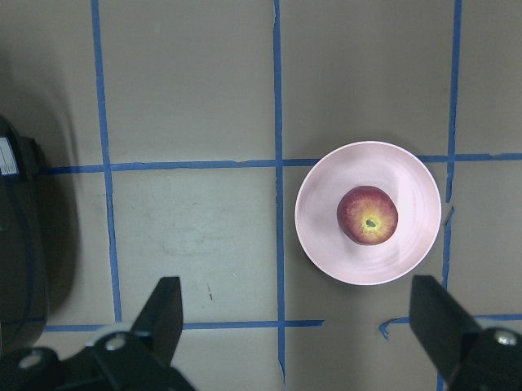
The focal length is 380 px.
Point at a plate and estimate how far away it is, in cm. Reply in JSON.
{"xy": [381, 164], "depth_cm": 51.9}
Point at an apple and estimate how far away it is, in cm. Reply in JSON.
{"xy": [367, 211], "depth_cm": 46.4}
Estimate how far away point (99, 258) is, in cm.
54.3
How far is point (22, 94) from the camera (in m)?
0.510
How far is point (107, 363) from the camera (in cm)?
9.1
